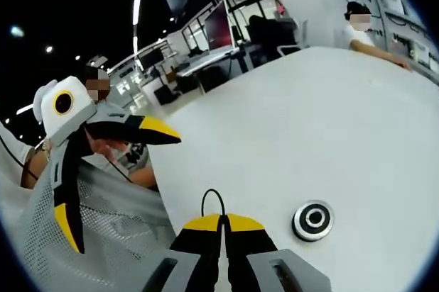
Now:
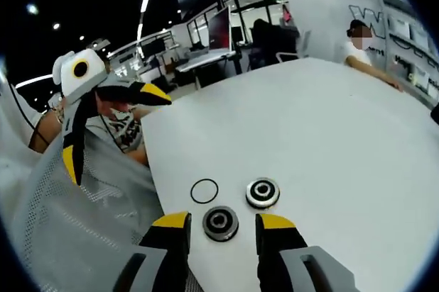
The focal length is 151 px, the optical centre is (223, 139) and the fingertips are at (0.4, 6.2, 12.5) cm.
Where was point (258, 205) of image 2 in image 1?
[308, 238]
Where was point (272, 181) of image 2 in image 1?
[324, 204]
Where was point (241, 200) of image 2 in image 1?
[286, 233]
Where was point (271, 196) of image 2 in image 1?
[326, 225]
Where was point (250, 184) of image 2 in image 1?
[298, 212]
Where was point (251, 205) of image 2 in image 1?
[300, 238]
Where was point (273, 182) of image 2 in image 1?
[326, 205]
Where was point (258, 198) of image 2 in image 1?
[311, 230]
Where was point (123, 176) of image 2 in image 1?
[130, 209]
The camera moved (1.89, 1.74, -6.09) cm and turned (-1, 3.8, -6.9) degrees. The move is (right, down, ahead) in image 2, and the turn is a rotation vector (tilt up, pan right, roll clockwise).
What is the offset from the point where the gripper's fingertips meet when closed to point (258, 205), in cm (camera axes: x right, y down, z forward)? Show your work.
Same point in image 1: (308, 238)
Lens distortion: too large to triangulate
Estimated depth ~ 16.3 cm
Right of the camera ~ 4.1 cm
Down from the camera ~ 7.8 cm
Offset = (right, down, depth) - fingertips = (4.1, 7.8, 16.3) - (0.4, 6.2, 12.5) = (3.7, 1.6, 3.8) cm
Would closing now pinch that exact spot? no
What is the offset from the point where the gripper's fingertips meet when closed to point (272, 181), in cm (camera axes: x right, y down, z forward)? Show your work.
Same point in image 1: (324, 204)
Lens distortion: too large to triangulate
Estimated depth ~ 18.1 cm
Right of the camera ~ 6.2 cm
Down from the camera ~ 5.4 cm
Offset = (right, down, depth) - fingertips = (6.2, 5.4, 18.1) - (0.4, 6.2, 12.5) = (5.8, -0.8, 5.6) cm
Would closing now pinch that exact spot? no
